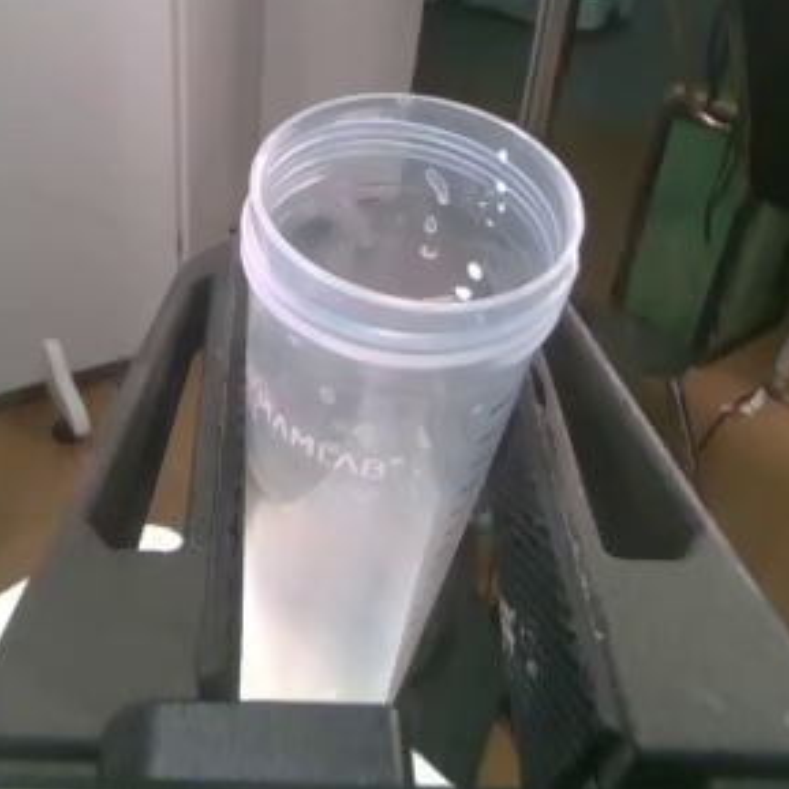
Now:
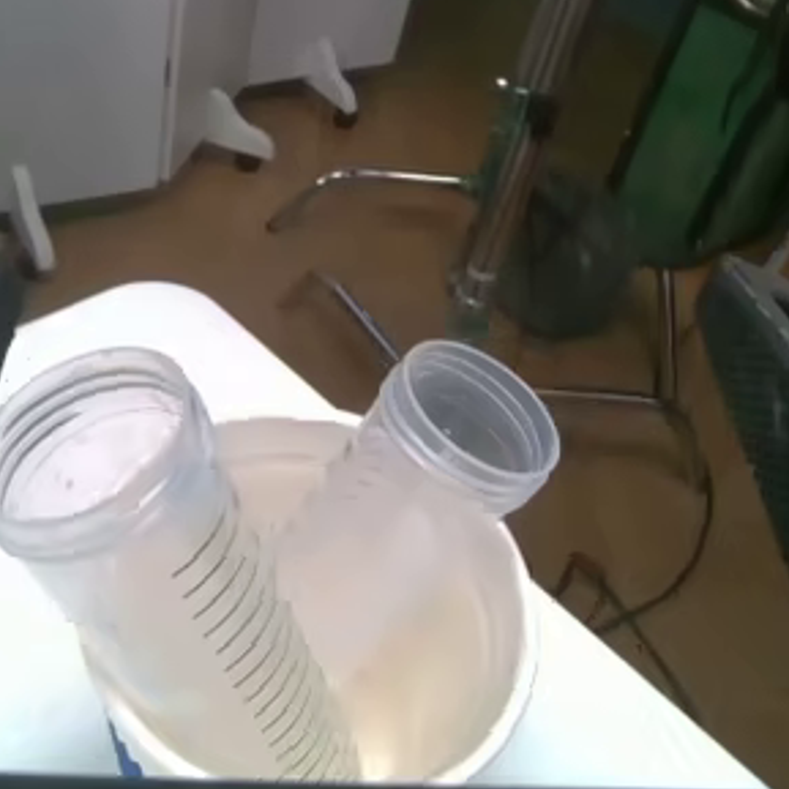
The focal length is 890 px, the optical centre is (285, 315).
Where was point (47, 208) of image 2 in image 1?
[79, 374]
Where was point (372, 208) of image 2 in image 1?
hidden
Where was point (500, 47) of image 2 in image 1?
hidden
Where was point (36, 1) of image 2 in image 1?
[53, 194]
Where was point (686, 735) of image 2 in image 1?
out of view
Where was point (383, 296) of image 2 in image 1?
hidden
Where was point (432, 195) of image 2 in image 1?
hidden
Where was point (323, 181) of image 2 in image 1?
hidden
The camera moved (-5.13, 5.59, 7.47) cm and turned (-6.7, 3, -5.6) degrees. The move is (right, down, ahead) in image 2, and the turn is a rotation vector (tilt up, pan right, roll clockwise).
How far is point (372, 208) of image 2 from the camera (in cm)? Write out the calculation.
Match in image 1: hidden, so can't triangulate
Depth ≈ 162.2 cm
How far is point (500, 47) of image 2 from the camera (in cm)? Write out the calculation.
Match in image 1: hidden, so can't triangulate
Depth ≈ 225.0 cm
